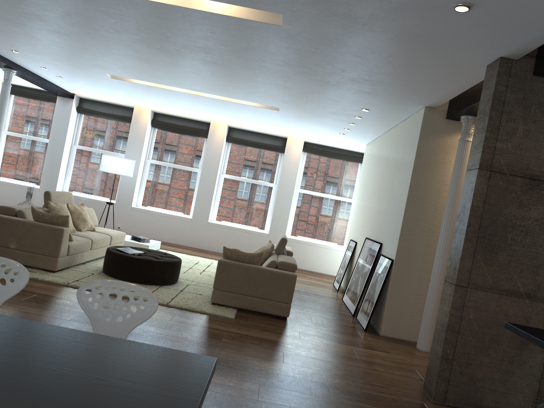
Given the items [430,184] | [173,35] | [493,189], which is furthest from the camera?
[430,184]

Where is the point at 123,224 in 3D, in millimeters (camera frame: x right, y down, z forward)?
(-3498, 494, 11099)

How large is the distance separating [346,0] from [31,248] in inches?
186

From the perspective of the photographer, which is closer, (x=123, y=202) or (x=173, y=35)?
(x=173, y=35)

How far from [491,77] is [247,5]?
7.21ft

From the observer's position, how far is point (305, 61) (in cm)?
516

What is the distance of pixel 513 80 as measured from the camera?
3991 mm

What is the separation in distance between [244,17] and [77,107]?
8353mm

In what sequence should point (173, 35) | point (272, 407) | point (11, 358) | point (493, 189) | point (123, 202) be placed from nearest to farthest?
point (11, 358) < point (272, 407) < point (493, 189) < point (173, 35) < point (123, 202)

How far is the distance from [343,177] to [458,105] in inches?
228

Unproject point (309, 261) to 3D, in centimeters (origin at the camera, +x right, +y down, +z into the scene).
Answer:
(89, 134, 1106)

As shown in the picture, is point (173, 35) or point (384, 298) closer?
point (173, 35)

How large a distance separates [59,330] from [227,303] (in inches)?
158

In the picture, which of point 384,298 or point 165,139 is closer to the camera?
point 384,298

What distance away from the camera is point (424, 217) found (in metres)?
6.04

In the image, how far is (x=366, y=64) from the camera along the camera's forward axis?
16.0ft

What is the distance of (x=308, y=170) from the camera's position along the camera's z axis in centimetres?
1142

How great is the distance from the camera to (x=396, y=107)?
6.35 m

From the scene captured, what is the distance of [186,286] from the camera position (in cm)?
665

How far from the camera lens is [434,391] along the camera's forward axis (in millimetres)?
4002

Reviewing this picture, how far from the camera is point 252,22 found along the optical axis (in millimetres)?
4319

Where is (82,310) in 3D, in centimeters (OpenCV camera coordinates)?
(-187, 105, 465)

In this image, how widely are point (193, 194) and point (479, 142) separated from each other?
823 cm
